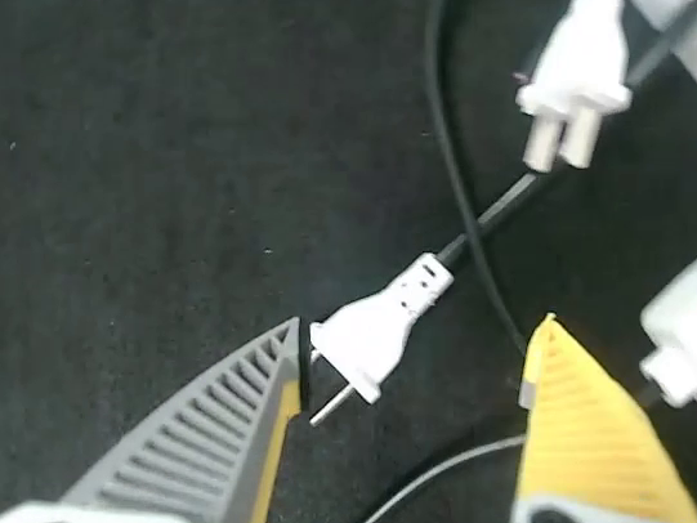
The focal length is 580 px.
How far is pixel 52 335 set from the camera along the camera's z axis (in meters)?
0.16

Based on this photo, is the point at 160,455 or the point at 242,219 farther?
the point at 242,219

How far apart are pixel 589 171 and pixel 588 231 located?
0.01 meters

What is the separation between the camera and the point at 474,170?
0.15 meters

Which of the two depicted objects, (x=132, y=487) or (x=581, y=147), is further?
(x=581, y=147)

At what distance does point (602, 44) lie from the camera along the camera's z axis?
133 millimetres

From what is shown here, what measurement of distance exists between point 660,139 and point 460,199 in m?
0.05

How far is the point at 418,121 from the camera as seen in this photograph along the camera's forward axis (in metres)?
0.15

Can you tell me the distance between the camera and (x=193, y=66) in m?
0.15

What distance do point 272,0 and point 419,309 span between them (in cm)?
8.9

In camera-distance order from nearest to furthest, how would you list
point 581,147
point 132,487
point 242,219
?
point 132,487 → point 581,147 → point 242,219

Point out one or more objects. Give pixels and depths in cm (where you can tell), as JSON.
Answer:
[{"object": "black tabletop", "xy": [132, 138], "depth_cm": 15.5}, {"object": "black cord", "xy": [465, 201]}]

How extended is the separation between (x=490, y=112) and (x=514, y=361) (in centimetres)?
6.5

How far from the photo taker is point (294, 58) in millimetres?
152

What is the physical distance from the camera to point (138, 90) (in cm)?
15.4

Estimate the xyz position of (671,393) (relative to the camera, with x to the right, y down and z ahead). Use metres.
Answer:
(0.077, 0.031, 0.142)

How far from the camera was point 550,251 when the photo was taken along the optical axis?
15.4 cm

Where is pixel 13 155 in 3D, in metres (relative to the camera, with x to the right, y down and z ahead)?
(-0.090, -0.029, 0.157)
